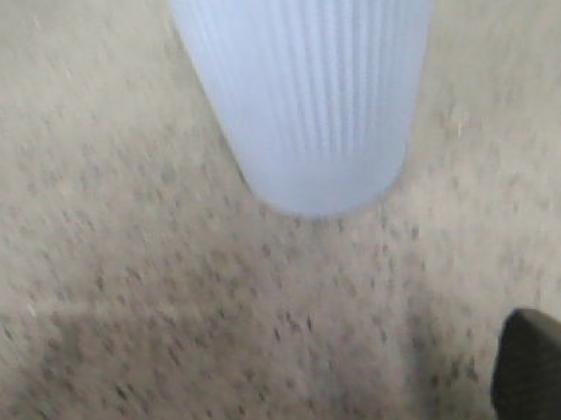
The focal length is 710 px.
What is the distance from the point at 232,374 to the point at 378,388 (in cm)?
4.0

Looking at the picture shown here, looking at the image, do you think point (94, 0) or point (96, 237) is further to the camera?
point (94, 0)

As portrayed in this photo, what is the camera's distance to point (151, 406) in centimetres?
19.6

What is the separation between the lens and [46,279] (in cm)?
22.8

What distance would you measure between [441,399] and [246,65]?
9.9 cm

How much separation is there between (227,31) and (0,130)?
156mm

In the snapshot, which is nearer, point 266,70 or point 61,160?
point 266,70

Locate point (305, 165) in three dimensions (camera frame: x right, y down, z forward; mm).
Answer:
(7, -13, 204)

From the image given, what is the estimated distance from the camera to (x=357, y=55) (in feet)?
0.57

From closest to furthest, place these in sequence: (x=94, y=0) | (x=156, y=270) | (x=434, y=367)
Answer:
(x=434, y=367)
(x=156, y=270)
(x=94, y=0)

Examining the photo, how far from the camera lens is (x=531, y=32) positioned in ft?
0.90

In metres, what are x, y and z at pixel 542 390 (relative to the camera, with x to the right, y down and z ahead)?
(0.037, 0.026, 0.106)

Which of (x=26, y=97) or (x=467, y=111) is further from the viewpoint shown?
(x=26, y=97)

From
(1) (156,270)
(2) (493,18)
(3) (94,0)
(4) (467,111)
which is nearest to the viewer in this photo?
(1) (156,270)

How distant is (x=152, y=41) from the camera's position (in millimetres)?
306

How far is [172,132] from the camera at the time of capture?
0.871 feet

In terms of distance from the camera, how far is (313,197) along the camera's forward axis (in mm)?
219

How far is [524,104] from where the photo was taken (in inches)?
9.90

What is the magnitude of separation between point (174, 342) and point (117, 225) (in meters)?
0.05

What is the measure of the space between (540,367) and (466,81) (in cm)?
17.4

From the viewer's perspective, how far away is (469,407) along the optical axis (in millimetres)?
186

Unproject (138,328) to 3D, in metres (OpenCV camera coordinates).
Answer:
(-0.043, 0.035, 0.213)

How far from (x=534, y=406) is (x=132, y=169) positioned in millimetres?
178
